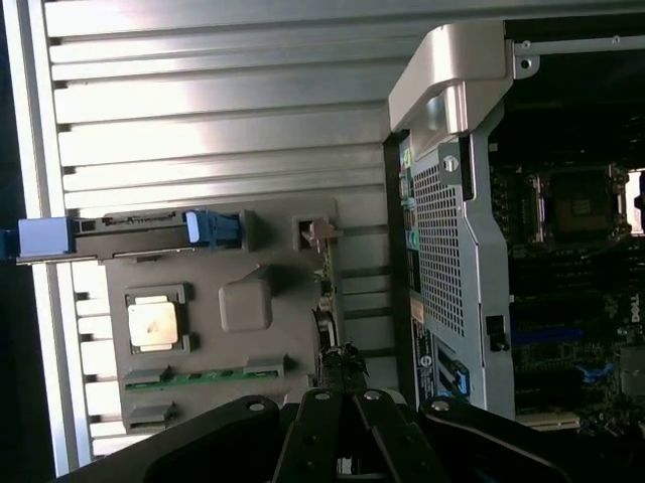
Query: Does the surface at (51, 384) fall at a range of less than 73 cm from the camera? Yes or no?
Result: yes
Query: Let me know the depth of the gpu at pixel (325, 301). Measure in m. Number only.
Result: 0.307
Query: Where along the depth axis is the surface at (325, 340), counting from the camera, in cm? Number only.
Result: 29.9
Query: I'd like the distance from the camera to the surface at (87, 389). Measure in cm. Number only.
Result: 37.6
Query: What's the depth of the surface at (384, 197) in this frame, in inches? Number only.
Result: 14.9
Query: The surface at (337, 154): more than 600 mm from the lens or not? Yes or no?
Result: no
